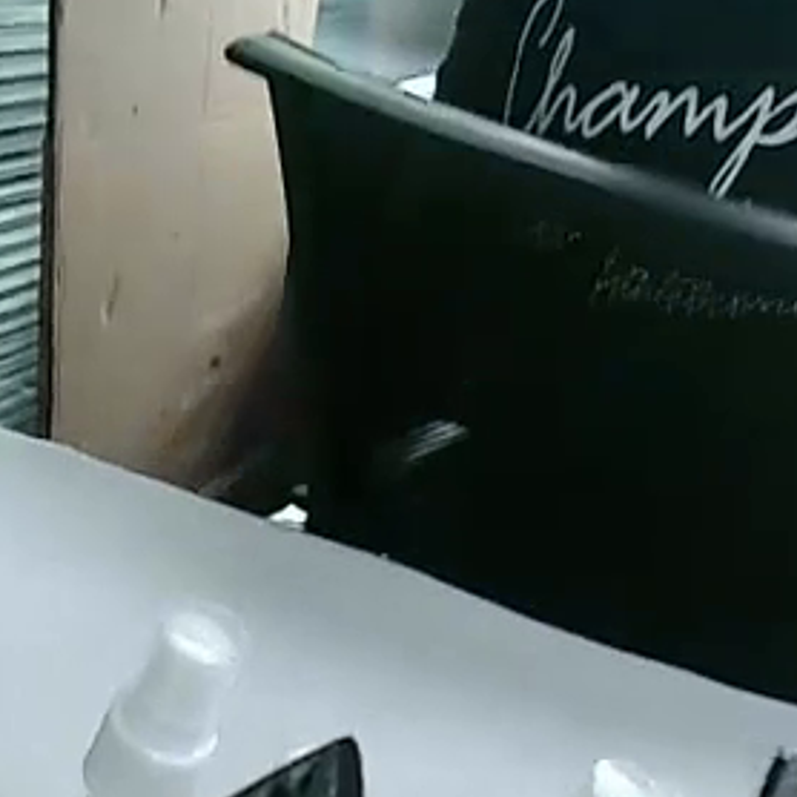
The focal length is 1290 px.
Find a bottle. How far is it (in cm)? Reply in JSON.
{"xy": [156, 735], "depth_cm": 26.2}
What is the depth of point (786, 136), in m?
0.702
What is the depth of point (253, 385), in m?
1.478
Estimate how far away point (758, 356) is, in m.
0.516
